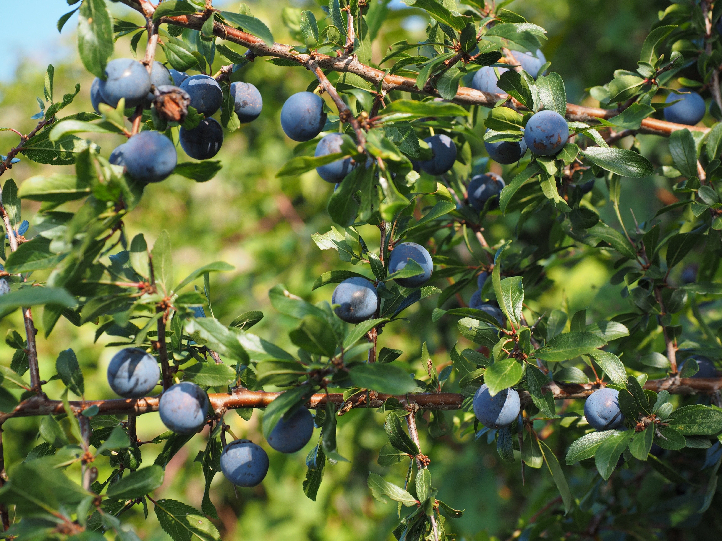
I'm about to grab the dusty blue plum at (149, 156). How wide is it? 15mm
